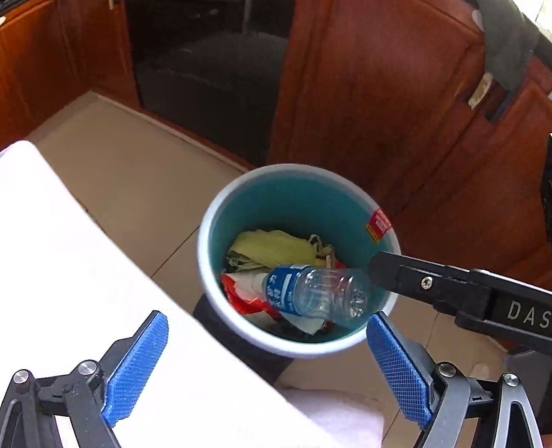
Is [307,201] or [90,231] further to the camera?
[307,201]

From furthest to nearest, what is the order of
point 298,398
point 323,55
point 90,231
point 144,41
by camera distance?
point 144,41 → point 323,55 → point 298,398 → point 90,231

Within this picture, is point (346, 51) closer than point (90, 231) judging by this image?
No

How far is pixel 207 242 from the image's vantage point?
26.5 centimetres

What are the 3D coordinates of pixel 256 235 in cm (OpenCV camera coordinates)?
(-2.7, 1.7, 37.4)

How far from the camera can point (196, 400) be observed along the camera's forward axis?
0.460ft

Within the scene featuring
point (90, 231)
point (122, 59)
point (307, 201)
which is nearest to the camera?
point (90, 231)

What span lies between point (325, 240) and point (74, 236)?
0.348 metres

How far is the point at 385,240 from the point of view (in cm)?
31.1

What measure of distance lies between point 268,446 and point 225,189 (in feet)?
0.859

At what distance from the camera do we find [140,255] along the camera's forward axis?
0.674m

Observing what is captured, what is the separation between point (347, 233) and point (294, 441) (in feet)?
0.963

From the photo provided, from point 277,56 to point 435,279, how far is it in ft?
1.723

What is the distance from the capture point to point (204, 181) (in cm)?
84.0

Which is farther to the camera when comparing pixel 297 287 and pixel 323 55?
pixel 323 55

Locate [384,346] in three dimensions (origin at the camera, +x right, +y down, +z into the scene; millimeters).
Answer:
(43, 46, 88)

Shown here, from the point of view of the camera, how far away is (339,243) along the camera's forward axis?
15.82 inches

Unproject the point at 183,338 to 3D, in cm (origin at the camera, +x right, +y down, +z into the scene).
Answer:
(-6.5, 7.9, 16.4)

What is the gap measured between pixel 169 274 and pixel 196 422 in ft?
1.897

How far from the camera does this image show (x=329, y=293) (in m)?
0.275

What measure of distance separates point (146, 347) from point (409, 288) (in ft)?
0.391

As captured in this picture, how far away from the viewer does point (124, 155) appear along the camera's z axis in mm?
856

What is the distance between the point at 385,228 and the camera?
1.017 ft
